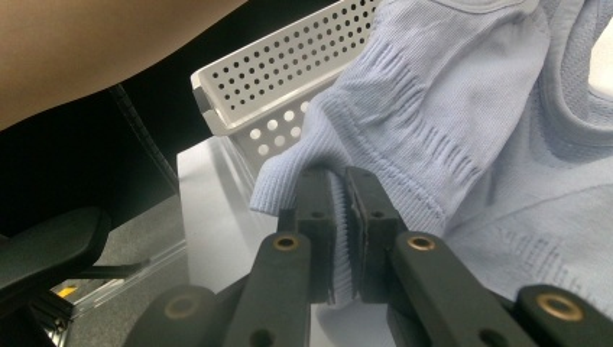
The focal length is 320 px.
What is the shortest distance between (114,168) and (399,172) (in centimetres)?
142.4

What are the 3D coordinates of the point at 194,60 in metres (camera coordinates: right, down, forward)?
(-0.398, -0.403, 1.116)

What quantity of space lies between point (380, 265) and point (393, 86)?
0.353ft

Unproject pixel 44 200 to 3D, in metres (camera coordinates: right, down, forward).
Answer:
(-1.057, 0.110, 1.258)

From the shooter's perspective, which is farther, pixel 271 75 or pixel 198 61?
pixel 198 61

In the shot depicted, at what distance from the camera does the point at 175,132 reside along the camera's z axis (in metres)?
1.223

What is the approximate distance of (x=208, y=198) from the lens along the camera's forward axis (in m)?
0.328

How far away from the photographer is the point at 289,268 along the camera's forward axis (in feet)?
0.210

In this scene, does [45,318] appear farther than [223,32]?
Yes

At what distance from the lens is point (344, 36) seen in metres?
0.438

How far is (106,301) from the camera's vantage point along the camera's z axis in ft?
4.237

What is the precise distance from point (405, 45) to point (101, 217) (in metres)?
0.328

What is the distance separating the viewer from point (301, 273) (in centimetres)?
6.2

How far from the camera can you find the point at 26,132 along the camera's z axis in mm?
1125

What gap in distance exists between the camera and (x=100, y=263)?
1497mm

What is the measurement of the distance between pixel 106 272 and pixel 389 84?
1.512 meters

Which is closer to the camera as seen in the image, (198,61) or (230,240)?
(230,240)

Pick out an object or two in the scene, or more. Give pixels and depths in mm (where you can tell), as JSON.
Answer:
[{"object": "forearm", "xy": [94, 44]}, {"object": "basket", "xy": [289, 80], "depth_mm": 437}]
